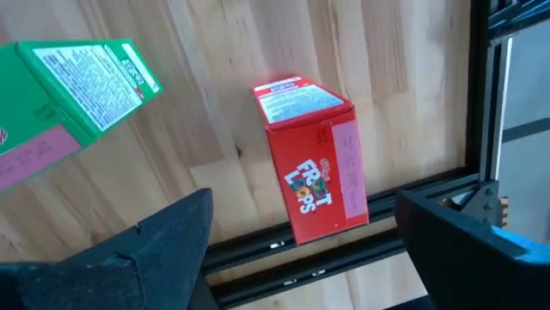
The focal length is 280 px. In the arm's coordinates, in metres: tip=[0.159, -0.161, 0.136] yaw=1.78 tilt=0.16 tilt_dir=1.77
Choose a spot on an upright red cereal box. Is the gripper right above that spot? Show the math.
Upright red cereal box: pixel (314, 164)
Going straight down, the gripper lands at: (294, 176)
Gap right in the image ~ 0.009 m
Gap up in the image ~ 0.005 m
Image right, in the arm's axes = (cos(yaw), sin(yaw)) = (cos(1.78), sin(1.78)) = (-0.208, 0.978)
Image up, in the arm's axes = (-sin(yaw), cos(yaw)) = (-0.978, -0.208)
Move = gap right * image right + gap up * image up = 0.009 * (-0.208, 0.978) + 0.005 * (-0.978, -0.208) = (-0.007, 0.008) m
New position = tip + move = (0.159, -0.161) + (-0.007, 0.008) = (0.152, -0.153) m
Length of the move = sqrt((-0.007)**2 + 0.008**2) = 0.011 m
Lined up (within 0.02 m)? 0.011 < 0.02, so yes
